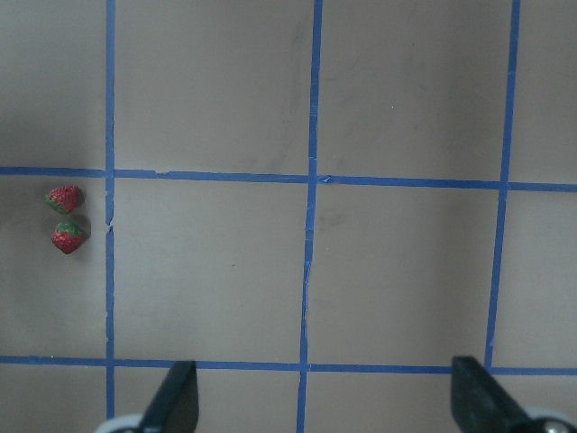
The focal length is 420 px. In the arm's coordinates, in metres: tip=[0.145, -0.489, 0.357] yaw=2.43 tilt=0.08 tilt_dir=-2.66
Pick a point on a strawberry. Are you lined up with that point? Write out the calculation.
Strawberry: at (68, 236)
Where the gripper would land: (294, 256)
Offset right in the image ~ -0.260 m
Offset up in the image ~ 0.033 m
Image right, in the arm's axes = (cos(yaw), sin(yaw)) = (cos(2.43), sin(2.43)) = (-0.757, 0.653)
Image up, in the arm's axes = (-sin(yaw), cos(yaw)) = (-0.653, -0.757)
Move = offset right * image right + offset up * image up = -0.260 * (-0.757, 0.653) + 0.033 * (-0.653, -0.757) = (0.175, -0.195) m
Goal = tip + move = (0.145, -0.489) + (0.175, -0.195) = (0.320, -0.684) m
Length of the move = sqrt(0.175**2 + (-0.195)**2) = 0.262 m
Lined up (within 0.02 m)? 0.262 >= 0.02, so no
